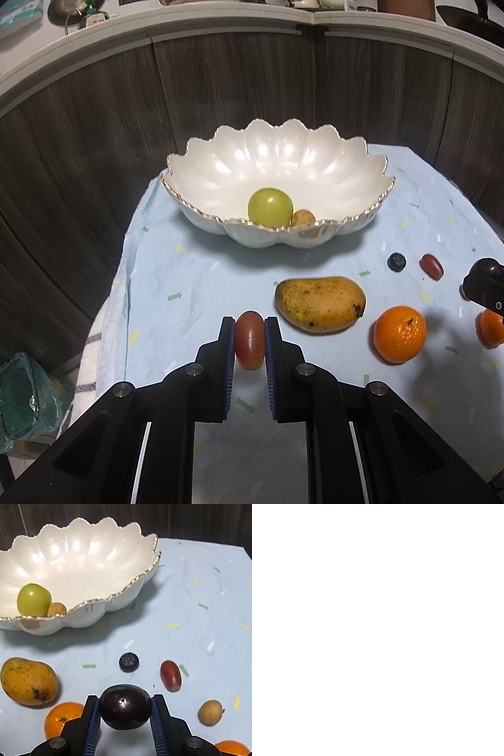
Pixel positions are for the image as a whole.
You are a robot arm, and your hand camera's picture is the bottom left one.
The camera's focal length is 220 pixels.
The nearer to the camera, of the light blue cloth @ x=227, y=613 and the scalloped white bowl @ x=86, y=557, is the light blue cloth.
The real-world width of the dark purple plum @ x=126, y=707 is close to 2.7 centimeters.
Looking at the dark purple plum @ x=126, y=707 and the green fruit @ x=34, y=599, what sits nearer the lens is the dark purple plum.
